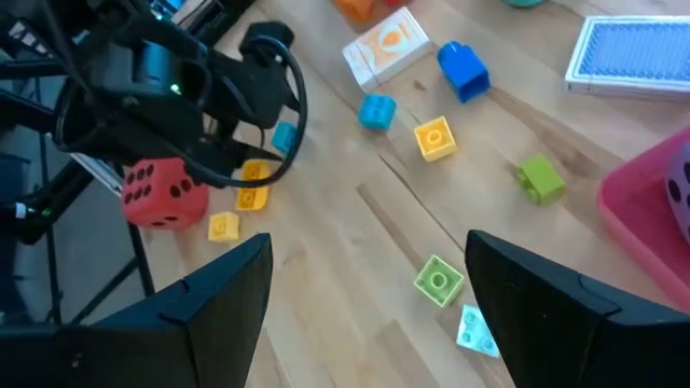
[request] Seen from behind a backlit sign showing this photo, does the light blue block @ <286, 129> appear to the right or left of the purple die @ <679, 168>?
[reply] right
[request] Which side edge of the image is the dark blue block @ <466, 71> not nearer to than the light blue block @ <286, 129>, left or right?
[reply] left
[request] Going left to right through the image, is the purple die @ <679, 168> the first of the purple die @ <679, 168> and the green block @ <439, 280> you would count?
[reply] no
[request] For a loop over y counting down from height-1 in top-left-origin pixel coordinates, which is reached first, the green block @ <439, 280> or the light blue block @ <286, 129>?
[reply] the green block
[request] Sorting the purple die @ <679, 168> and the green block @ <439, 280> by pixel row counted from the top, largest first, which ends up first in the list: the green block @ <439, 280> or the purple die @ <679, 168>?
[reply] the green block
